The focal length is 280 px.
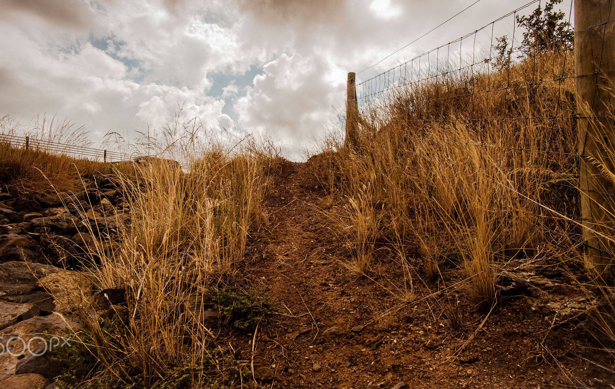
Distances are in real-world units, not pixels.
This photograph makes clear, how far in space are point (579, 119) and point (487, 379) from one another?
6.22 ft

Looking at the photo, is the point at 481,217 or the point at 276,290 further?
the point at 276,290

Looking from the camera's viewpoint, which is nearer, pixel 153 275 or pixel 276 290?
pixel 153 275

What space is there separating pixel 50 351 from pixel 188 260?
48.5 inches

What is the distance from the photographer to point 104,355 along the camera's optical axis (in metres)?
1.89

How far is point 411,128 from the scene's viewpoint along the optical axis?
15.3ft

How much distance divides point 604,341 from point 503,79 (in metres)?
4.24

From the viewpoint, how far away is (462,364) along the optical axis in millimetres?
1786

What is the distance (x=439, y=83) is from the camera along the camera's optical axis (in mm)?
5261

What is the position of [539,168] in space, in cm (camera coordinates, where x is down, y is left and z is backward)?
(-24, -212, -257)

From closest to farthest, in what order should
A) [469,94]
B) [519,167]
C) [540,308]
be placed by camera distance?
[540,308] < [519,167] < [469,94]

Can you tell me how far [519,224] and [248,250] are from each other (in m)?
2.82

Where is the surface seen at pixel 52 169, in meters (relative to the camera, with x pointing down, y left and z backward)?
(-0.50, 5.02, -5.58)

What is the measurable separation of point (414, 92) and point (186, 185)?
14.6ft

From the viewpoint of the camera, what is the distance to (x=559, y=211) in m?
2.44

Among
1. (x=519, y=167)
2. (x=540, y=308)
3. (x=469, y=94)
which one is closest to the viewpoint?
(x=540, y=308)

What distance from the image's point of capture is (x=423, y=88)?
5369 millimetres

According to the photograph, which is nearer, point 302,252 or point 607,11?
point 607,11

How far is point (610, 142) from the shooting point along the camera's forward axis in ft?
6.26

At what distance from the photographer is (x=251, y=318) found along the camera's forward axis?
243cm

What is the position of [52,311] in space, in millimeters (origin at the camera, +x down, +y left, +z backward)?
(895, 1965, -2219)

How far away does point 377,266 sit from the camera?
114 inches

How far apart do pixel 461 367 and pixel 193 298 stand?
2068 millimetres
